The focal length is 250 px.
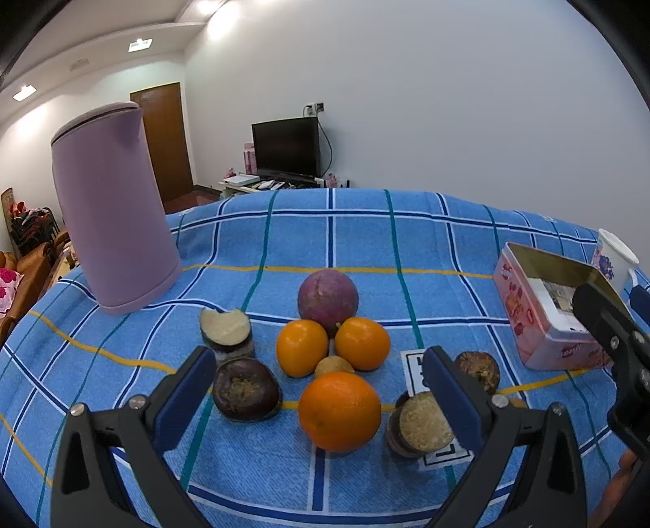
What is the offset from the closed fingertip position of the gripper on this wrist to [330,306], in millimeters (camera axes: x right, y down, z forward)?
(9, -14, 48)

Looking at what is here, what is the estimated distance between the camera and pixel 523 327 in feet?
0.546

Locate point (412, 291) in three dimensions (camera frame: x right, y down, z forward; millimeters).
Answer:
(96, 13, 242)

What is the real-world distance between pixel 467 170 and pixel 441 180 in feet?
0.550

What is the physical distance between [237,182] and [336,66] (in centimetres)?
127.2

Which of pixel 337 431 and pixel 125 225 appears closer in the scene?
pixel 337 431

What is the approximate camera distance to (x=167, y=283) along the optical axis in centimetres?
26.1

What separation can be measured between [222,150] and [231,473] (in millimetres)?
3322

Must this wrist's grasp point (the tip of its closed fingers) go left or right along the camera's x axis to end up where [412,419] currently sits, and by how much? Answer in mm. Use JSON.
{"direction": "right", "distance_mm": 49}

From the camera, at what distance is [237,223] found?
0.314 metres

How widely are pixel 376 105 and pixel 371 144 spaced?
0.850ft

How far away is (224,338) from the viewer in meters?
0.156

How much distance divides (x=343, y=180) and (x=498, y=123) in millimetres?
1049

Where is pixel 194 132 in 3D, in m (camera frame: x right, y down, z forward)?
(-1.968, -2.323, 3.102)

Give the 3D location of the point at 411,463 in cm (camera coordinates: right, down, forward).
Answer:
(5.5, 11.0, 10.9)

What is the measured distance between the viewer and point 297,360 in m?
0.157

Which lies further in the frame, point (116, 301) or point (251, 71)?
point (251, 71)

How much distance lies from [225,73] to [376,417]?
324.8 centimetres

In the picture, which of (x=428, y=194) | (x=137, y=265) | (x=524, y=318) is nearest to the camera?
(x=524, y=318)

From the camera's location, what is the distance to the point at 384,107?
1.169 m

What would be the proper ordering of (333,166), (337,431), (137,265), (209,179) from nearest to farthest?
(337,431)
(137,265)
(333,166)
(209,179)

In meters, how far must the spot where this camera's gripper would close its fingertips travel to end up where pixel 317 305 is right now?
0.051

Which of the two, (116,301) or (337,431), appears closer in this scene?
(337,431)

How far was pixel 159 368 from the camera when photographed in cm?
15.5

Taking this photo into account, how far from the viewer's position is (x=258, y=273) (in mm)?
275

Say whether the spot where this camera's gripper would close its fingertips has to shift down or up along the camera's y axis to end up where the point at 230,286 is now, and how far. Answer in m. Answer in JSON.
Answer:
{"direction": "up", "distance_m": 0.026}

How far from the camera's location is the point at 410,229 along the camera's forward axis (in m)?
0.291
